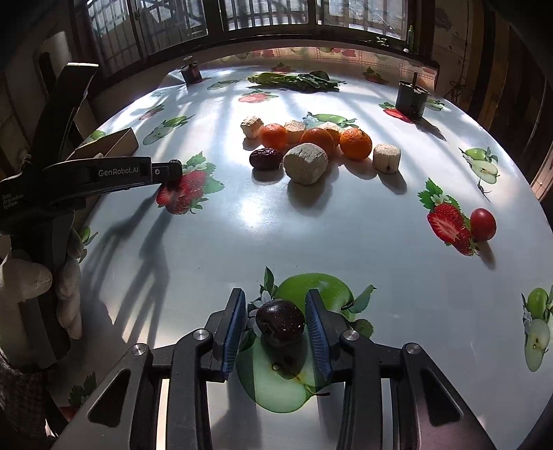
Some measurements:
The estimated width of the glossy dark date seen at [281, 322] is 0.9 in.
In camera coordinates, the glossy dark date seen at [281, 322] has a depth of 4.0 in.
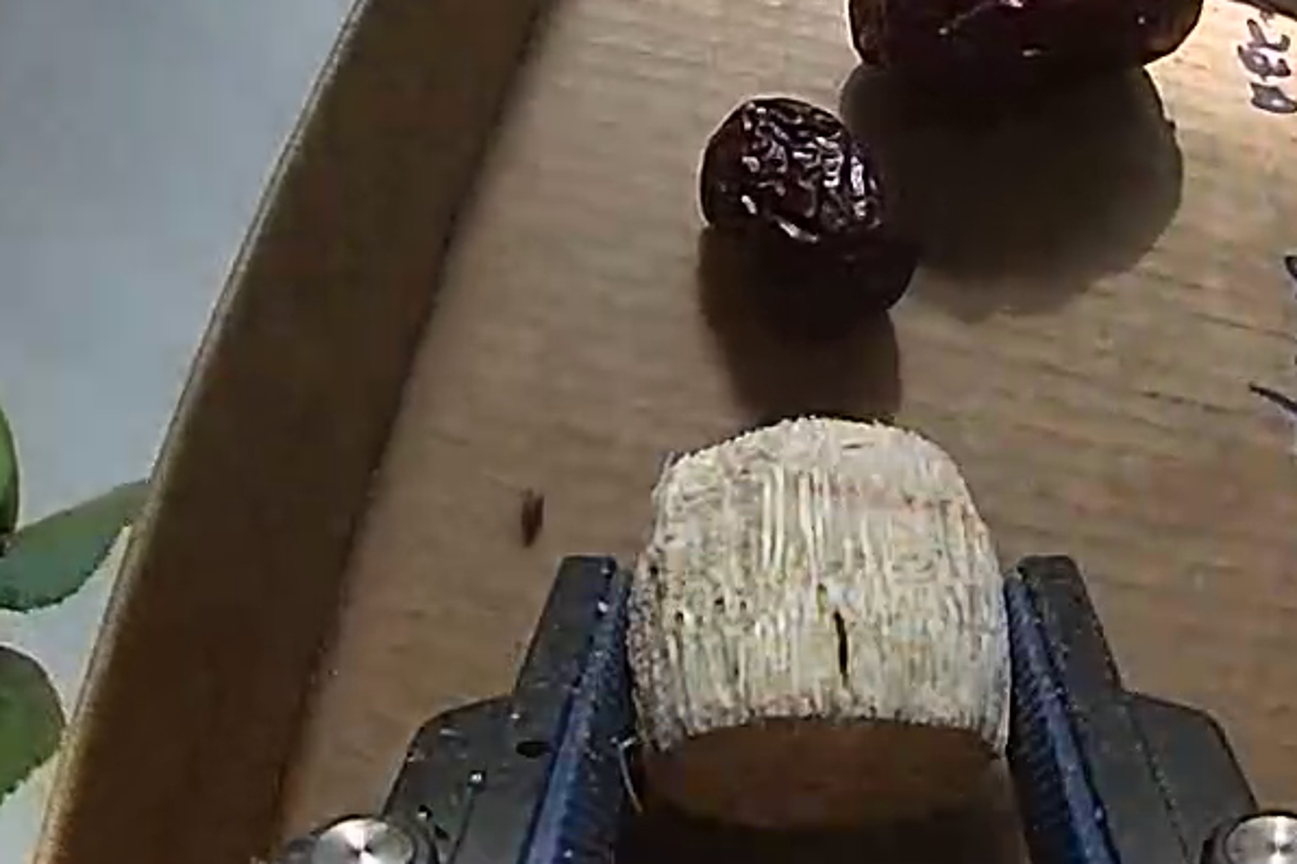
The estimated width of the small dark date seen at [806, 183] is 0.7 in.
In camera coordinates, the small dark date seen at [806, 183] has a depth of 5.6 in.
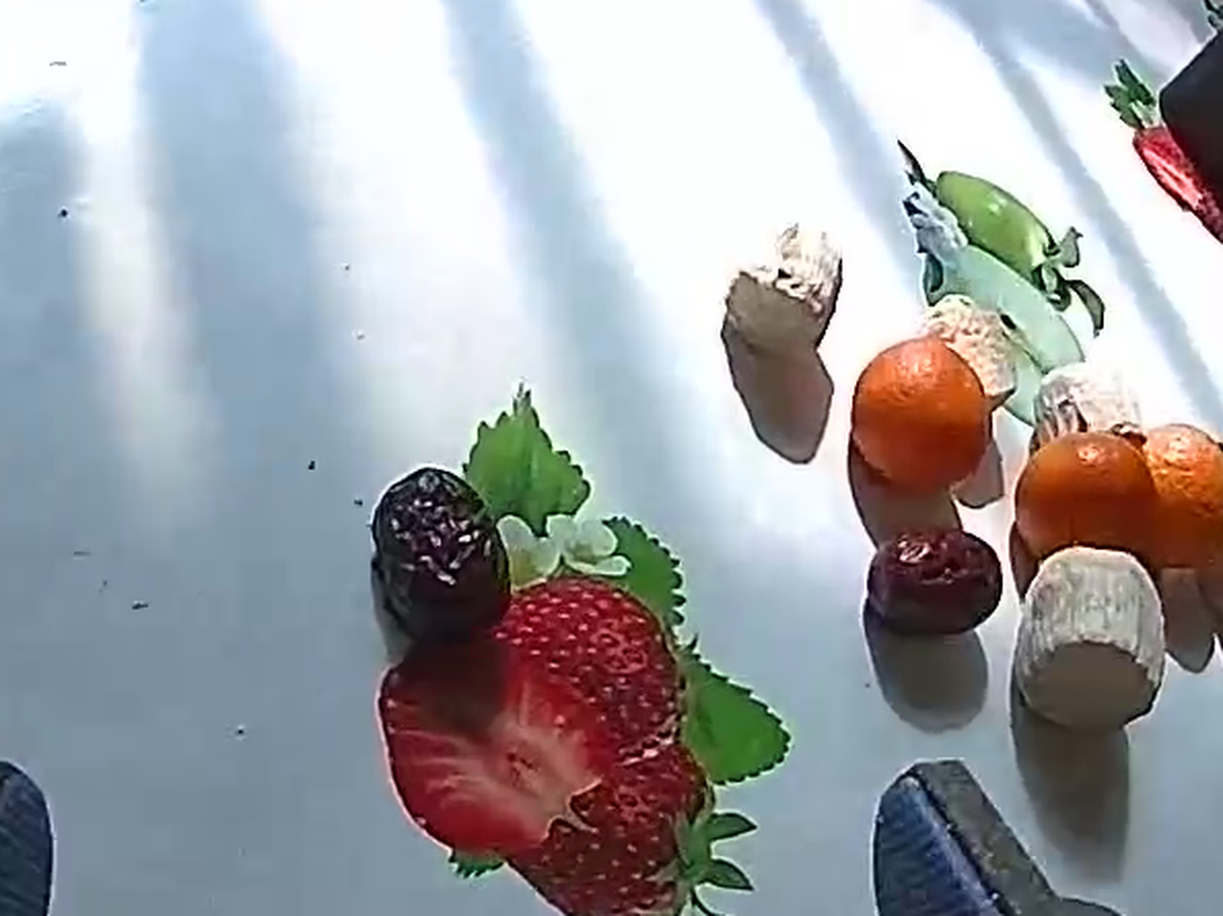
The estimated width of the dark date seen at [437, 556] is 0.8 in.
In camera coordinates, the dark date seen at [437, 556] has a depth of 7.5 in.
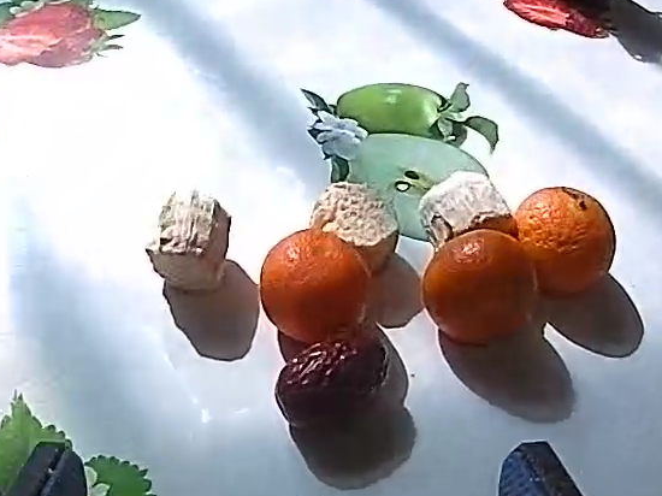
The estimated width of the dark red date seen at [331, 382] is 1.2 in.
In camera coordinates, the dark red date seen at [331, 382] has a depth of 7.2 in.
